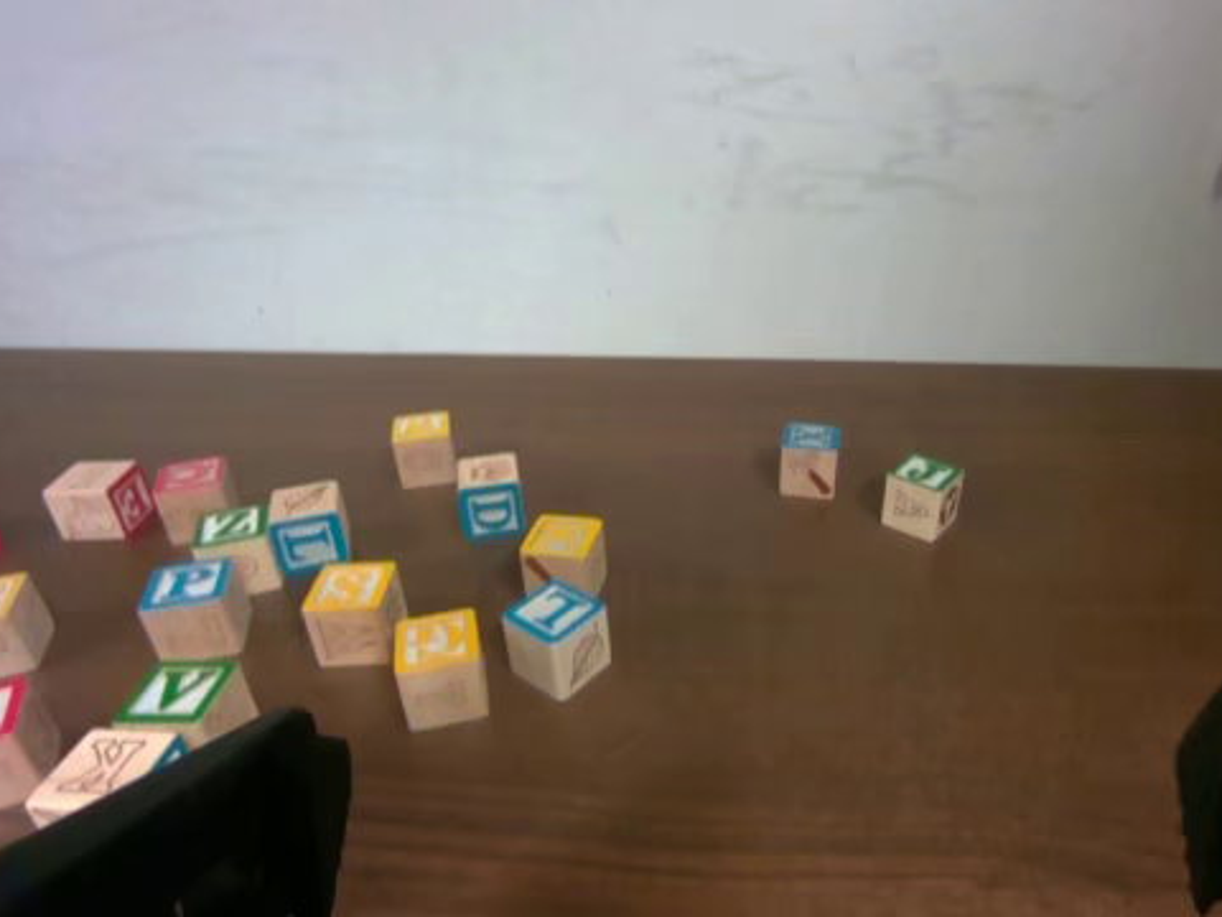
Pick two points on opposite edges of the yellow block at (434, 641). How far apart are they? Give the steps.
True span ≈ 2.9 cm
Edge pixels: (397, 649), (477, 634)
Apparent span = √((477 - 397)² + (649 - 634)²) = 81 px
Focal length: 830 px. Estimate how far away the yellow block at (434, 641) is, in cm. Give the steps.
Depth = focal length · true span / apparent span = 830 · 2.9 / 81 = 29.7 cm
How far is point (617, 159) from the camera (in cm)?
57.0
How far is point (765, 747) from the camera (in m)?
0.312
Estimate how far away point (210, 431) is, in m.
0.528
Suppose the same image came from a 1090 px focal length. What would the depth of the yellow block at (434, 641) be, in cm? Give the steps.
Depth = focal length · true span / apparent span = 1090 · 2.9 / 81 = 39.0 cm
